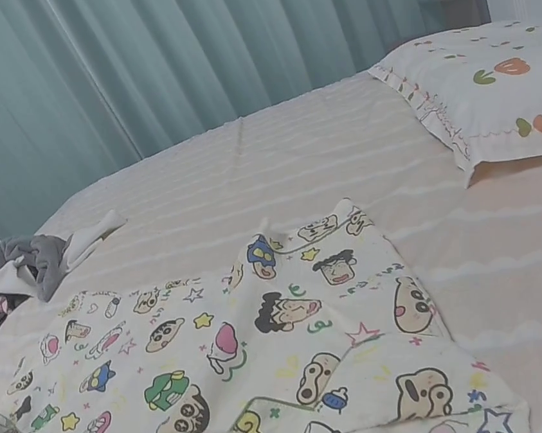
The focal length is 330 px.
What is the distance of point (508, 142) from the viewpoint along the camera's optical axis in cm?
36.0

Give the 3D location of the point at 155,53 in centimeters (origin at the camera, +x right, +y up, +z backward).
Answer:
(-51.4, 78.2, -147.9)

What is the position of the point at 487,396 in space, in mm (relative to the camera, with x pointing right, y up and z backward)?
(134, -99, -162)

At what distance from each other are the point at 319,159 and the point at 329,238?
0.260 m

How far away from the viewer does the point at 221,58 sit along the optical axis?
1469 millimetres

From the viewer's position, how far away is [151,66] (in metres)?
1.508

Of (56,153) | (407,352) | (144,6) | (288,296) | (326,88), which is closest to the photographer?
(407,352)

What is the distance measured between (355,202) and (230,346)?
258mm

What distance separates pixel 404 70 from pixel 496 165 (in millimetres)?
466

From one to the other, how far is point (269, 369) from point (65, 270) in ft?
2.069

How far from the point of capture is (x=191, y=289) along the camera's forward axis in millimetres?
394

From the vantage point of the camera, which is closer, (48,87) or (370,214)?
(370,214)

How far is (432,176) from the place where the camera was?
42.0 centimetres

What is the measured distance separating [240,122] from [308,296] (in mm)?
1018

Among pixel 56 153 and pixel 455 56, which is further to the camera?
pixel 56 153

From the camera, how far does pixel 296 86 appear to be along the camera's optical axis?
1506 mm

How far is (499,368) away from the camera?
186 millimetres

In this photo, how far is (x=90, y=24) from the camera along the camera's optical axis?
1.414 metres

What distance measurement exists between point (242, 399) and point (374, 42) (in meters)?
1.569

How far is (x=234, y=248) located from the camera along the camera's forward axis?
1.485 ft

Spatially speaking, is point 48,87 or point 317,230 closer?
point 317,230

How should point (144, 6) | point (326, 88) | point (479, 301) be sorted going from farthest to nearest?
point (144, 6)
point (326, 88)
point (479, 301)

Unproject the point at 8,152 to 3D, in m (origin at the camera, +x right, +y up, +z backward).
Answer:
(-1.659, 0.504, -1.801)
